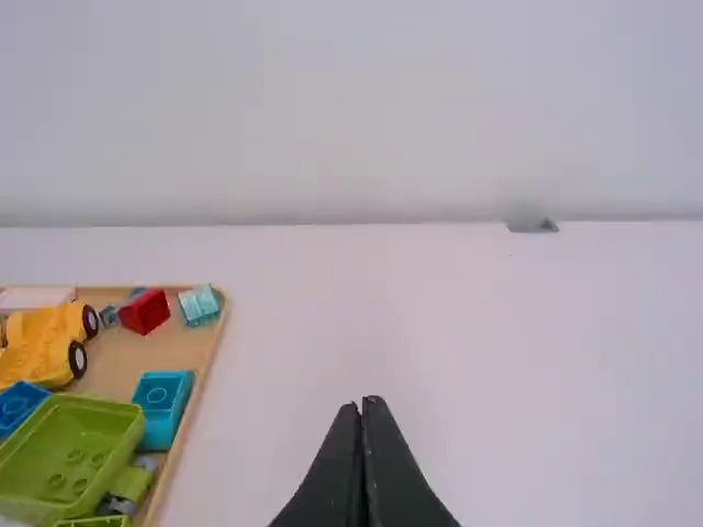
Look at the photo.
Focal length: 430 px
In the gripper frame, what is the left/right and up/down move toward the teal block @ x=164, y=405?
Move the gripper 0.136 meters left and 0.142 meters down.
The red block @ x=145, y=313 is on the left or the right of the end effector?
Should be left.
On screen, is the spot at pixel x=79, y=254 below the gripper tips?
No.
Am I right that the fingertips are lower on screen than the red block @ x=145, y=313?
Yes.
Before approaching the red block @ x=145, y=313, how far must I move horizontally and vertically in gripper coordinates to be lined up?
The sideways and vertical offset from the gripper's axis to the red block @ x=145, y=313 is 0.190 meters left and 0.129 meters down.
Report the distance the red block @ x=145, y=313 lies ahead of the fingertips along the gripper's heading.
0.249 meters forward.
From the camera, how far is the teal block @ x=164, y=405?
Roughly 0.294 meters.
